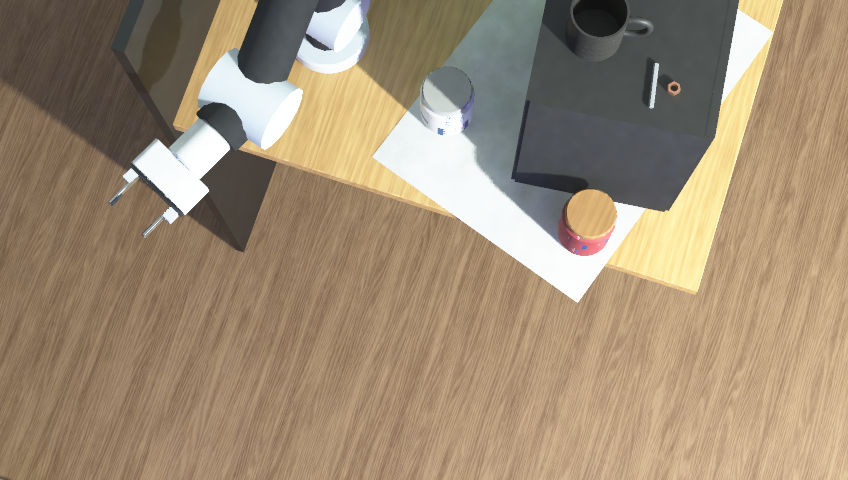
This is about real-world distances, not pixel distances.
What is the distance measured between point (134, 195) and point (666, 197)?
4.883 ft

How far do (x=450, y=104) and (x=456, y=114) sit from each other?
0.020 meters

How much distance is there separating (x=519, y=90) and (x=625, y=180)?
0.913 ft

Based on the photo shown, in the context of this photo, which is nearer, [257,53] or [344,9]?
[257,53]

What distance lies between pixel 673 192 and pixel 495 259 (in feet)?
3.560

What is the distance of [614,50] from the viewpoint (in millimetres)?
1987

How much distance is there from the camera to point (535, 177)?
233.3 cm

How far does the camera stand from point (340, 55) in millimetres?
2399

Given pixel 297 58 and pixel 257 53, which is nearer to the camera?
pixel 257 53

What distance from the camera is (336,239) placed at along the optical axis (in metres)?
3.322

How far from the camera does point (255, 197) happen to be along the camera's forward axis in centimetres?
325.2

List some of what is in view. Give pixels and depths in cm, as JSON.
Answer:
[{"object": "jar", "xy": [446, 101], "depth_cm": 229.9}]

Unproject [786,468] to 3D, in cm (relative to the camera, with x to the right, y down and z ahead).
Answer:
(79.2, 49.9, 319.7)

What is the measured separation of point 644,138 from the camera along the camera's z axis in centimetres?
203.1

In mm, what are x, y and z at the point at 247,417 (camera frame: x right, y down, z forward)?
(-390, 392, 3233)

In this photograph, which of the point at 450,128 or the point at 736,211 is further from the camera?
the point at 736,211

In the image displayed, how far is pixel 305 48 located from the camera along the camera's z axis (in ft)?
7.882

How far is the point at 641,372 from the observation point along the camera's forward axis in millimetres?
3247
